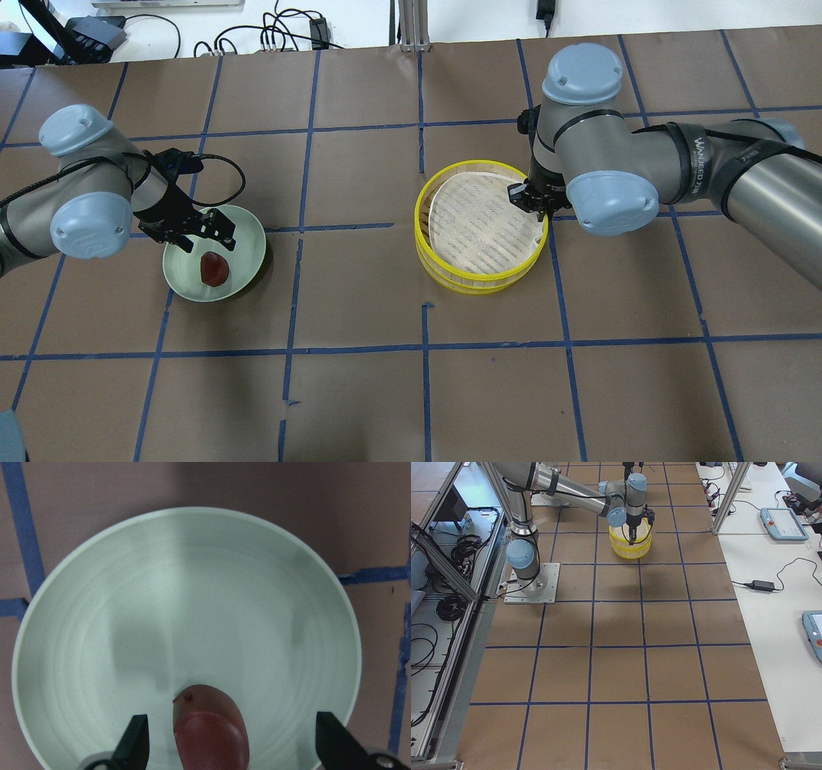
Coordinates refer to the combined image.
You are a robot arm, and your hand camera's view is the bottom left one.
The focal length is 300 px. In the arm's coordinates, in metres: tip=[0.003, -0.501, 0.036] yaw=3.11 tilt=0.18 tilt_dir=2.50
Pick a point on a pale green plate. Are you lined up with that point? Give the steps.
Pale green plate: pixel (193, 591)
Going straight down, the gripper lands at: (229, 720)
Gap right in the image ≈ -0.015 m
Gap up in the image ≈ 0.068 m
Image right, in the arm's axes = (cos(yaw), sin(yaw)) = (cos(3.11), sin(3.11)) = (-1.000, 0.032)
Image up, in the arm's axes = (-sin(yaw), cos(yaw)) = (-0.032, -1.000)
Move = gap right × image right + gap up × image up = -0.015 × (-1.000, 0.032) + 0.068 × (-0.032, -1.000) = (0.013, -0.068) m
Target = tip + move = (0.003, -0.501) + (0.013, -0.068) = (0.016, -0.569) m
Length of the move = √(0.013² + (-0.068)²) = 0.069 m
Lined up (within 0.02 m)? 0.069 ≥ 0.02, so no
